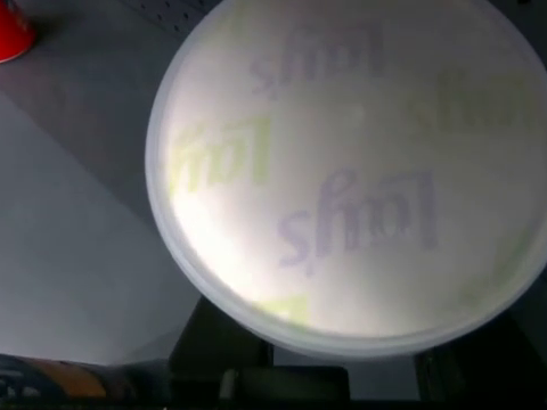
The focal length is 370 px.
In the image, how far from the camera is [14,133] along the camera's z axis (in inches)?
13.16

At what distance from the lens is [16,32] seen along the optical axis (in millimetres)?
363

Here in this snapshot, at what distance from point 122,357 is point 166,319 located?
0.109 feet

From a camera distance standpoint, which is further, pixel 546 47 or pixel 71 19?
pixel 71 19

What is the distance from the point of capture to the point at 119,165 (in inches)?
12.34

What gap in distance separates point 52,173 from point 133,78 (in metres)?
0.111

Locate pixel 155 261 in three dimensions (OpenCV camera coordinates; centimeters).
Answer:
(-8.2, 4.0, 27.4)

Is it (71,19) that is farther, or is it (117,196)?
(71,19)

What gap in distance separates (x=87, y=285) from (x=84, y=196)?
72 mm

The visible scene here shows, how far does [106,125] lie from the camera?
333mm

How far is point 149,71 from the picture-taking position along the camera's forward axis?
0.360m

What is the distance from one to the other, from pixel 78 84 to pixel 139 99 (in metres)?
0.061

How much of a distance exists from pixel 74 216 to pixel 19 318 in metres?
0.075

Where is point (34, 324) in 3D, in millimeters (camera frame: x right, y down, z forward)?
(-153, 77, 258)

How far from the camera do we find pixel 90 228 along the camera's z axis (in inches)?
11.37

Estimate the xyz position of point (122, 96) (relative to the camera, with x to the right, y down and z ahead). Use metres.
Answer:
(-0.133, -0.096, 0.348)

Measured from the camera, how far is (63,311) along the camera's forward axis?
261 millimetres

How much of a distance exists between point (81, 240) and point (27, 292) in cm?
4.5

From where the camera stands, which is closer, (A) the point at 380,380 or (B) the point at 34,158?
(A) the point at 380,380

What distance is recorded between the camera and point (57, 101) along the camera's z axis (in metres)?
0.349

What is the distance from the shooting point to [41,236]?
0.288m

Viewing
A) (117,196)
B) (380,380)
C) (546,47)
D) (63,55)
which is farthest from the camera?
(63,55)

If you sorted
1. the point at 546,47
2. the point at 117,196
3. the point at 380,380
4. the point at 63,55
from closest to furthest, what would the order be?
1. the point at 546,47
2. the point at 380,380
3. the point at 117,196
4. the point at 63,55
